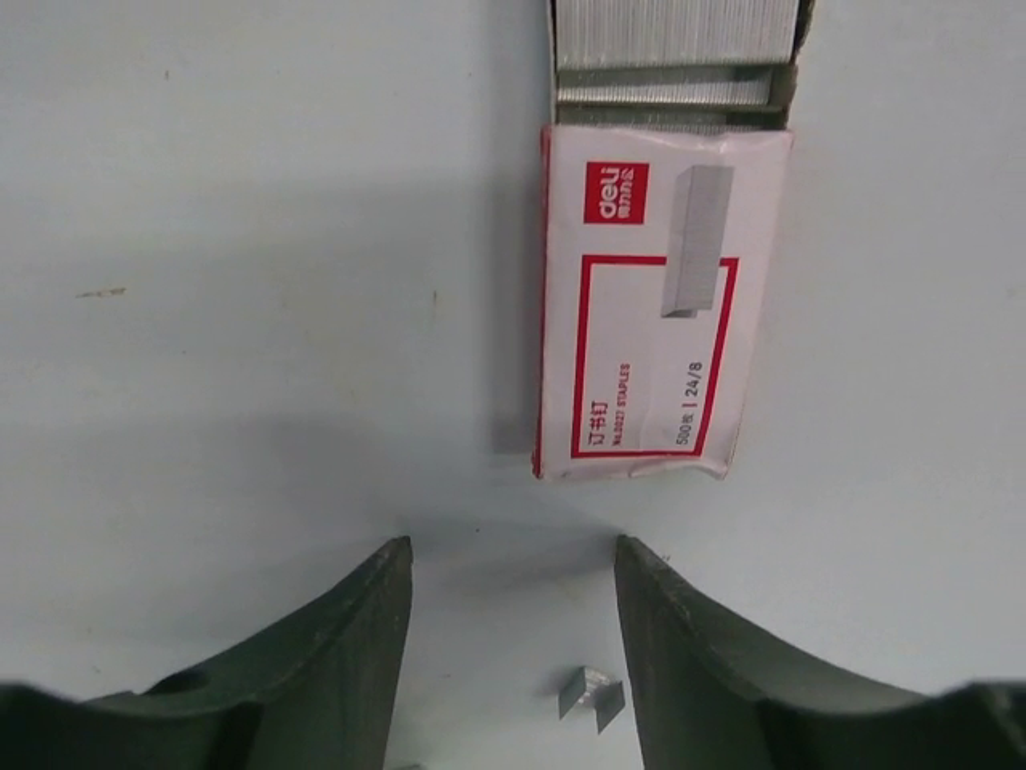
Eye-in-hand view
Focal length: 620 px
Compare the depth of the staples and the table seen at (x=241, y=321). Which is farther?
the table

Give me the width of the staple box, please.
35 mm

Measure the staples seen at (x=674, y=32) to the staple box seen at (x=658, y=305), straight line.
39 mm

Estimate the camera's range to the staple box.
97 mm

